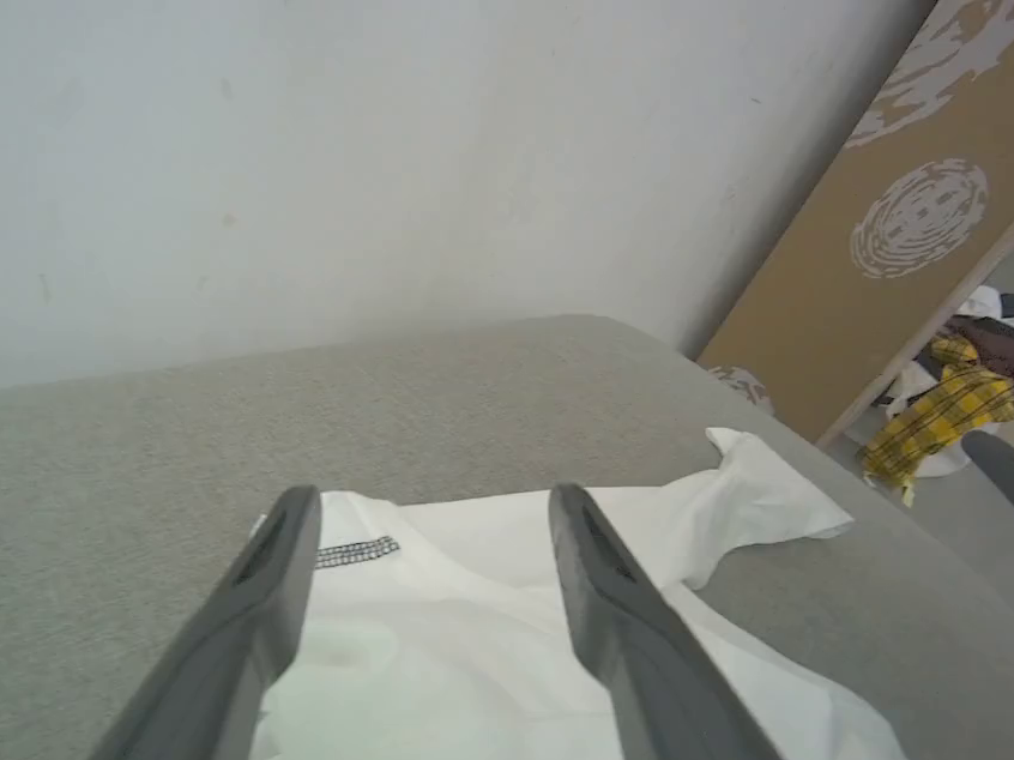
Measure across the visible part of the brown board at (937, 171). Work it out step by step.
True size ≈ 21.9 cm
Endpoints: (867, 113), (1008, 231)
Size in pixels = √((1008 − 867)² + (231 − 113)²) = 184 px
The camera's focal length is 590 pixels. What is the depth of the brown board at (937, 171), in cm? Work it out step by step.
Distance from the camera = focal length × true size / size in pixels = 590 × 21.9 / 184 = 70.2 cm
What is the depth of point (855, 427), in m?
1.155
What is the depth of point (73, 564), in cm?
22.3
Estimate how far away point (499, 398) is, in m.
0.421
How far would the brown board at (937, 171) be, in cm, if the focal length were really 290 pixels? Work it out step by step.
Distance from the camera = focal length × true size / size in pixels = 290 × 21.9 / 184 = 34.5 cm
